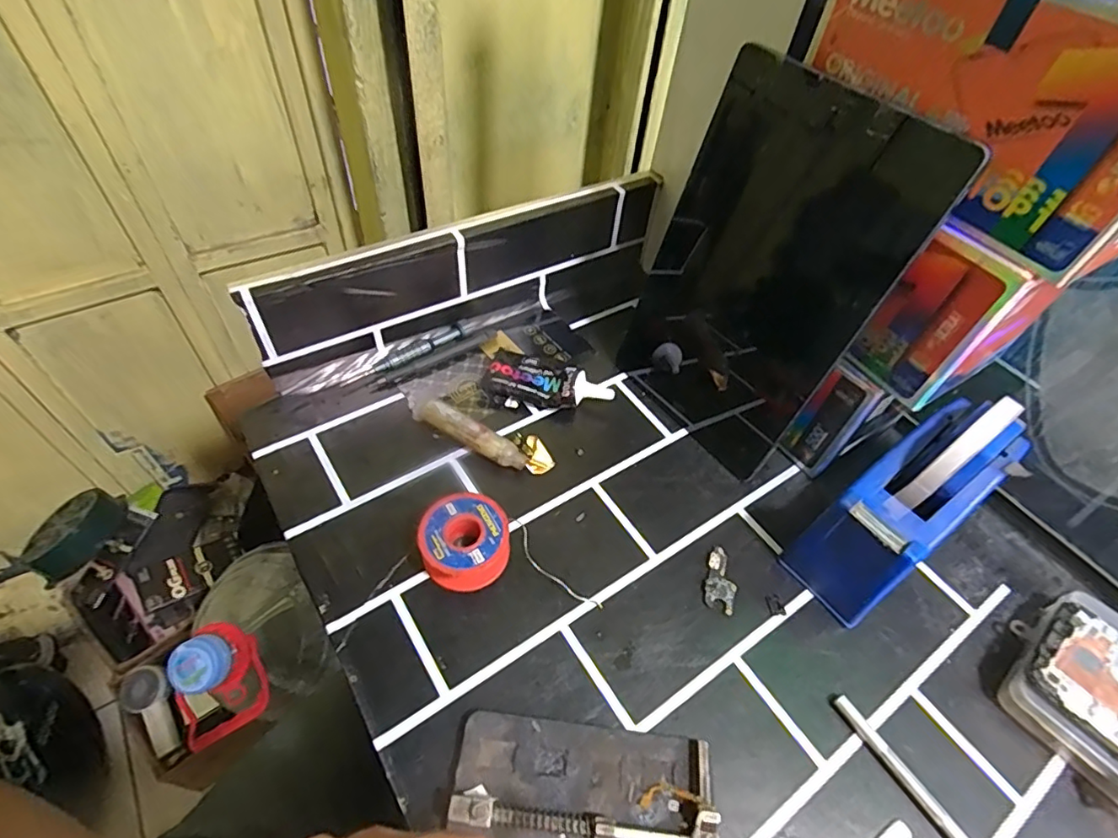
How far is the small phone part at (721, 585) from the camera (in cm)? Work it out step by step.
Edge pixels: (721, 546), (711, 608)
Real size ≈ 4.0 cm
Size in the image = √((721 − 711)² + (608 − 546)²) = 63 px
Focal length ≈ 570 px
Depth = focal length × real size / size in the image = 570 × 4.0 / 63 = 36.2 cm
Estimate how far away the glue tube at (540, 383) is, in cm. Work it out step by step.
Edge pixels: (484, 374), (614, 397)
Real size ≈ 10.4 cm
Size in the image = √((614 − 484)² + (397 − 374)²) = 132 px
Depth = focal length × real size / size in the image = 570 × 10.4 / 132 = 44.9 cm
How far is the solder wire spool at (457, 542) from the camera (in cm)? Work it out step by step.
Edge pixels: (463, 492), (463, 593)
Real size ≈ 6.3 cm
Size in the image = 593 − 492 = 101 px
Depth = focal length × real size / size in the image = 570 × 6.3 / 101 = 35.6 cm
